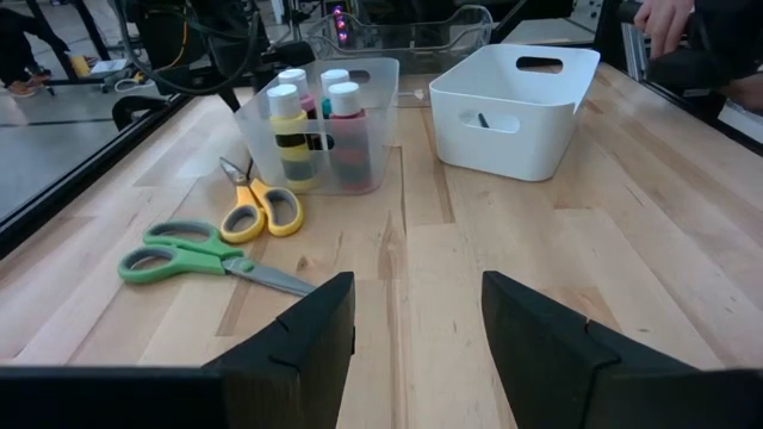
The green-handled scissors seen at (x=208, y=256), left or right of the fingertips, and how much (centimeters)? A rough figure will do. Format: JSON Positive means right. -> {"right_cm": -15}
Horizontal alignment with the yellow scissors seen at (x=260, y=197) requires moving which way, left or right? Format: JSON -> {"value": "left"}
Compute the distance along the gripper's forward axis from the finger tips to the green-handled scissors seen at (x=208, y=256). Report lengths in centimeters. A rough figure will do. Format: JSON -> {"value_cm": 18}
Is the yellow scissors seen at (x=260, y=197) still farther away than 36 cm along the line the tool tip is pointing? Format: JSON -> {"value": false}
